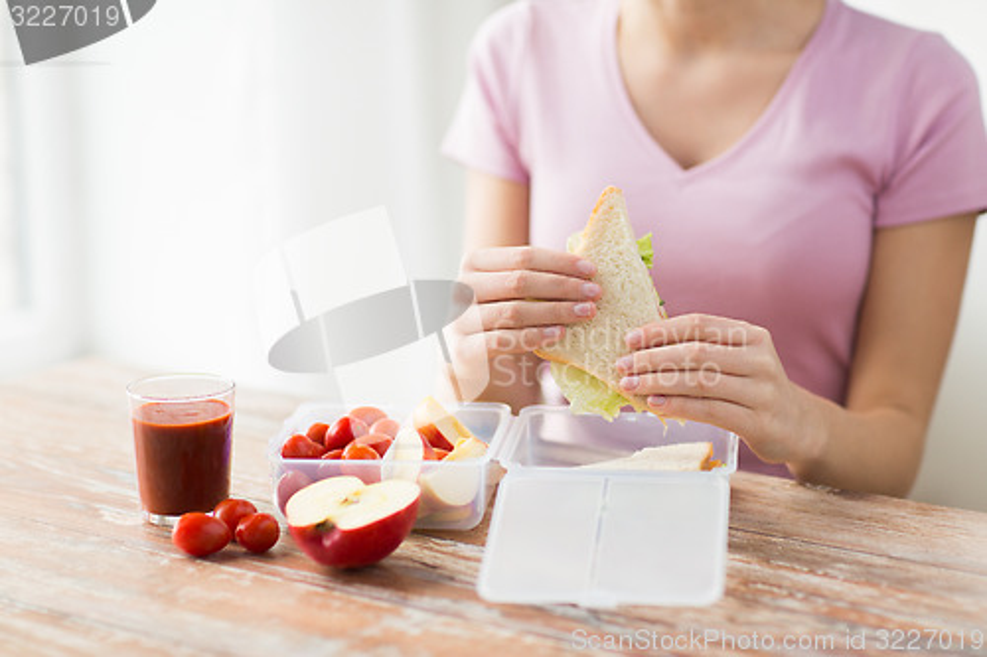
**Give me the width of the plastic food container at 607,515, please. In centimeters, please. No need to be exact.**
Around 13 centimeters

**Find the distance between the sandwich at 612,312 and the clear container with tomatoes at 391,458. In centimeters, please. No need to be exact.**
Around 17 centimeters

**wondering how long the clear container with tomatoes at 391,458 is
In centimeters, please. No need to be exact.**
Around 14 centimeters

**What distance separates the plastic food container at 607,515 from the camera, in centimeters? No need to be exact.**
Around 86 centimeters

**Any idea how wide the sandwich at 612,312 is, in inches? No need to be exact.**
Around 3 inches

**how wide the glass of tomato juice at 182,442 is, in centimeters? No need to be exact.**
Around 6 centimeters

